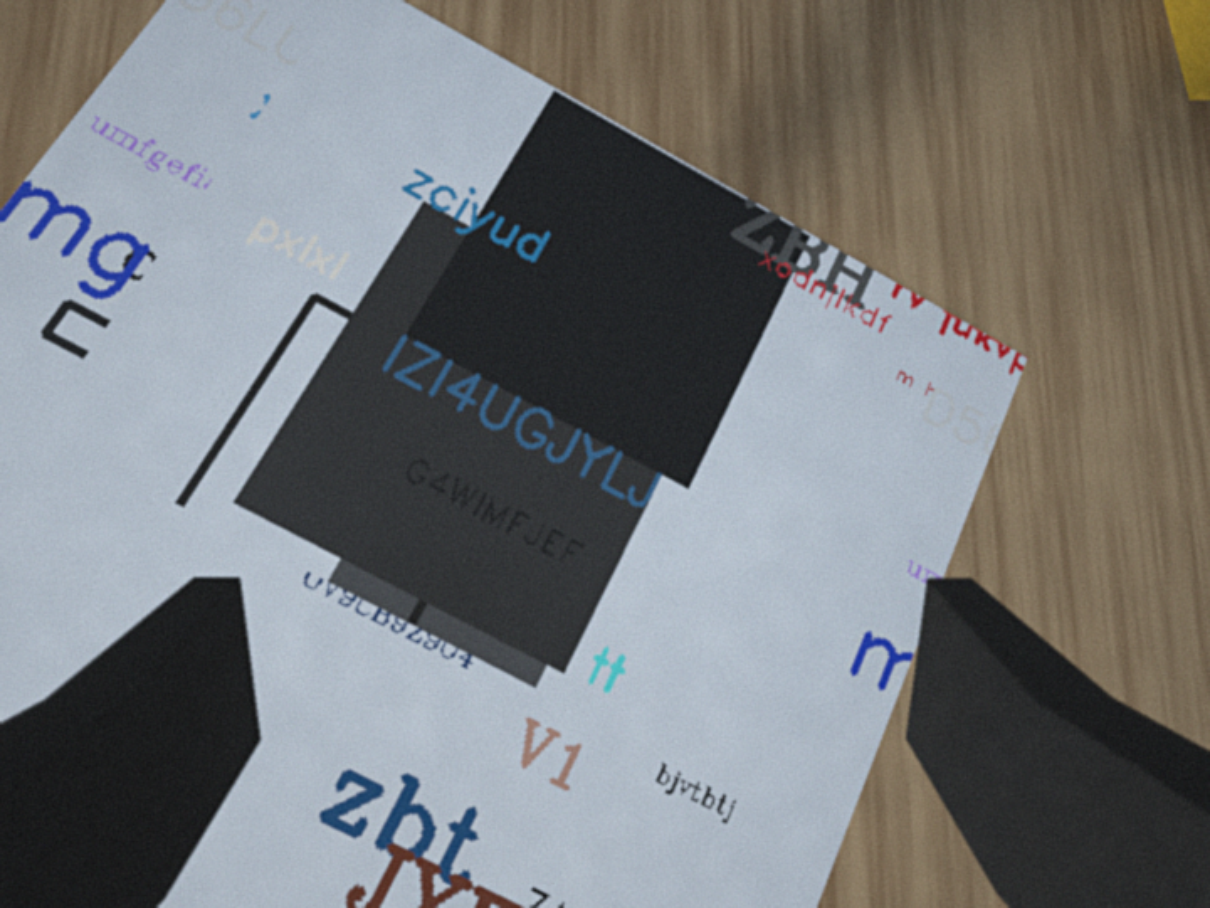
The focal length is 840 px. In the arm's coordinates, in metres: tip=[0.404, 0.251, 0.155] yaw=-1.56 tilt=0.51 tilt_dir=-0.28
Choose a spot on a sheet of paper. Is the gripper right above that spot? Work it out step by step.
Sheet of paper: at (471, 468)
Going straight down, the gripper lands at: (529, 643)
Gap right in the picture ≈ -0.013 m
Gap up in the picture ≈ 0.036 m
Picture right, in the arm's axes = (cos(yaw), sin(yaw)) = (cos(-1.56), sin(-1.56)) = (0.011, -1.000)
Picture up, in the arm's axes = (-sin(yaw), cos(yaw)) = (1.000, 0.011)
Move = gap right × picture right + gap up × picture up = -0.013 × (0.011, -1.000) + 0.036 × (1.000, 0.011) = (0.036, 0.013) m
Target = tip + move = (0.404, 0.251) + (0.036, 0.013) = (0.440, 0.264) m
Length of the move = √(0.036² + 0.013²) = 0.038 m
Lined up (within 0.02 m)? 0.038 ≥ 0.02, so no
